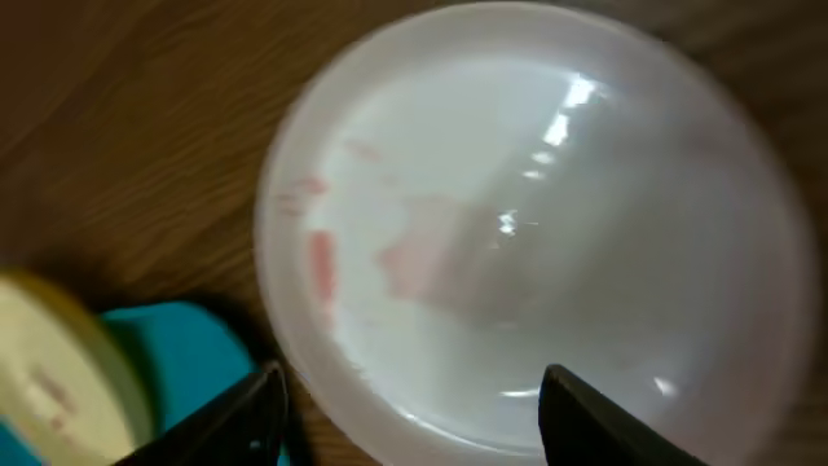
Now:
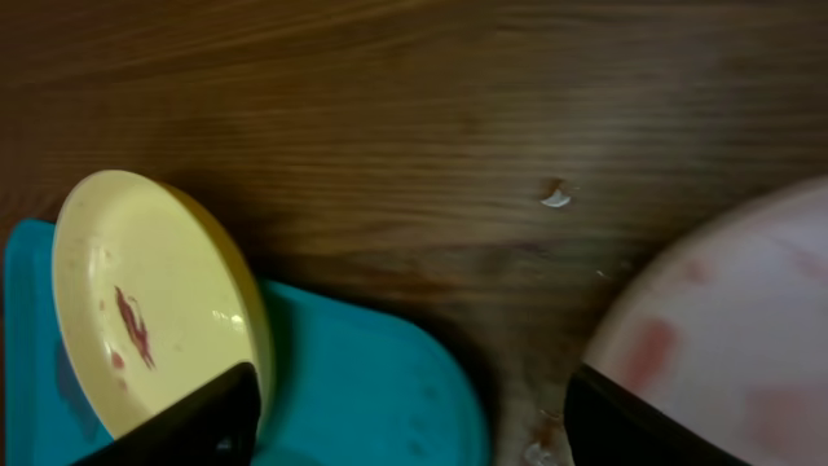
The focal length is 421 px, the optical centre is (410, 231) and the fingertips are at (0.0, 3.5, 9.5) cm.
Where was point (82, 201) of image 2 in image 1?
out of view
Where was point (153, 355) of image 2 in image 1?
[72, 403]
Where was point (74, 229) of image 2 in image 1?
out of view
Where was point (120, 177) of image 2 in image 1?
out of view
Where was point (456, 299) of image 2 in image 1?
[217, 272]
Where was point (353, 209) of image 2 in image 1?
[139, 232]
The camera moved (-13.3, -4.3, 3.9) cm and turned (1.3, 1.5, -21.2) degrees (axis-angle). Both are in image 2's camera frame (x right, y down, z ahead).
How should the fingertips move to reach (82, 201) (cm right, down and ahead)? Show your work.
In image 1: out of view, so can't triangulate
Estimated depth ~ 24.7 cm
Right of the camera ~ -19.5 cm
Down from the camera ~ -1.8 cm
Offset = (right, down, depth) - fingertips = (-19.5, -1.8, 24.7) - (0.0, 3.5, 9.5) = (-19.5, -5.3, 15.2) cm
Would the fingertips close on that exact spot? no
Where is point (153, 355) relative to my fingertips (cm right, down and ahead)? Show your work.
In image 1: (72, 403)
Lens distortion: small
Without the rotation = (72, 403) rotated by (-1.3, -1.5, 21.2) degrees = (9, 278)
Disparity in x = 9 - 153 = -144 px
Pixels from centre = 9 - 410 = -401 px
Depth = (focal length * move right - pixels from centre * move ahead) / disparity = (421 * (-13.3) - (-401) * 3.9) / (-144) = (-5599.3 - (-1563.9)) / (-144) = -4035.4 / (-144) = 28.0 cm
Right of the camera ~ -17.2 cm
Down from the camera ~ 8.4 cm
Offset = (right, down, depth) - fingertips = (-17.2, 8.4, 28.0) - (0.0, 3.5, 9.5) = (-17.2, 4.9, 18.5) cm
Would the fingertips close on that exact spot? no
